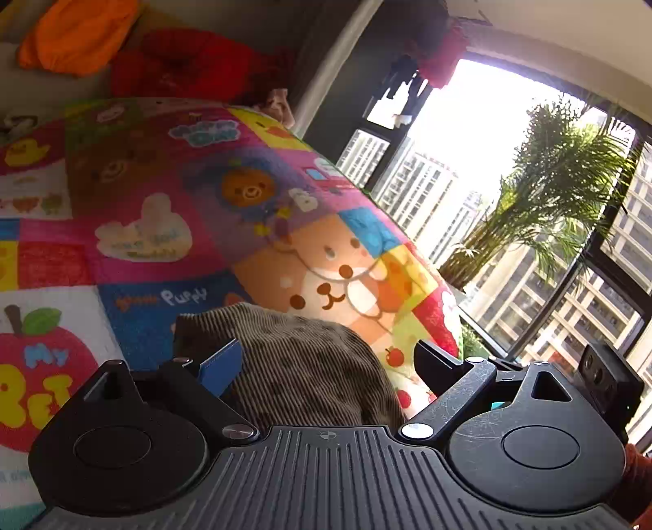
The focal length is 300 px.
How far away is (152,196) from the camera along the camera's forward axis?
0.403 m

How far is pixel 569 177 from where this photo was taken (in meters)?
1.336

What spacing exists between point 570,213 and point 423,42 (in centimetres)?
143.5

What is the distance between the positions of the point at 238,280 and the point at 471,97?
8.727 feet

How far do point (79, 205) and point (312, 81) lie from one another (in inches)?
27.40

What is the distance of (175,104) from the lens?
0.535m

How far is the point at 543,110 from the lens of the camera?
4.731ft

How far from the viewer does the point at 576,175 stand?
1299mm

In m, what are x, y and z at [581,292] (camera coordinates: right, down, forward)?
(1.733, 0.149, 1.546)

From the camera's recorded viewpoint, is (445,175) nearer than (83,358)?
No

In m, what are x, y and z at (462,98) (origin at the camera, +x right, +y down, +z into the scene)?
(1.181, -1.506, 2.181)

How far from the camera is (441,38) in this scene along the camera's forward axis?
154.6cm

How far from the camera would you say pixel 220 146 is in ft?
1.556

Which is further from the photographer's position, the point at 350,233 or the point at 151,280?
the point at 350,233

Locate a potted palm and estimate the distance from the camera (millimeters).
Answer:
(542,195), 1494 millimeters

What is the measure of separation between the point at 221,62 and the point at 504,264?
6.969 feet

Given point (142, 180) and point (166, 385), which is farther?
point (142, 180)

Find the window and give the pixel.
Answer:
[573,288]

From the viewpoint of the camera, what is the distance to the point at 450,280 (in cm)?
183.1
